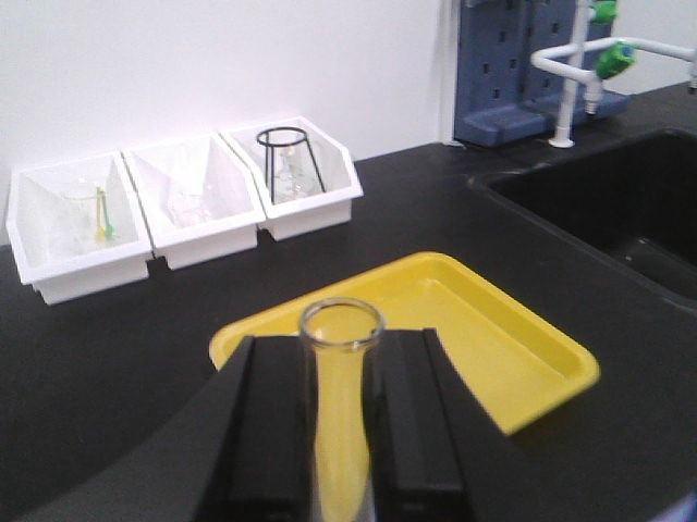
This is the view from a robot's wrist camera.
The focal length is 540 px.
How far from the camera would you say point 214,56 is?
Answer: The depth is 86.6 centimetres.
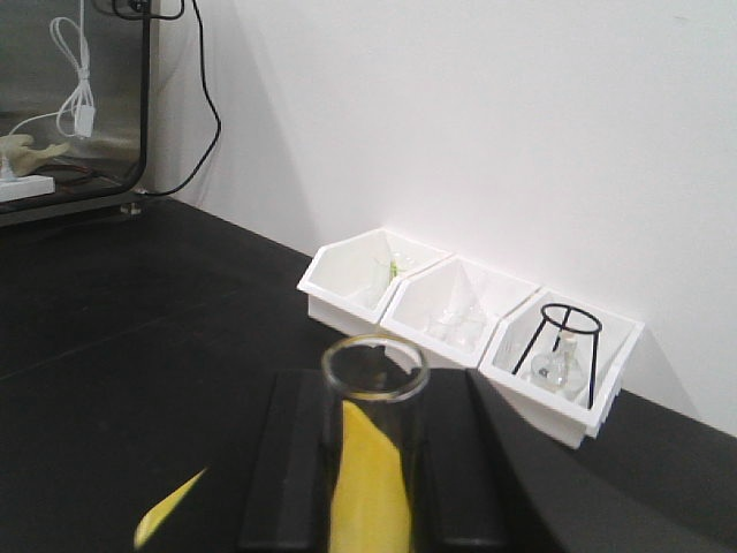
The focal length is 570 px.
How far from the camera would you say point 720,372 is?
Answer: The depth is 81.4 centimetres.
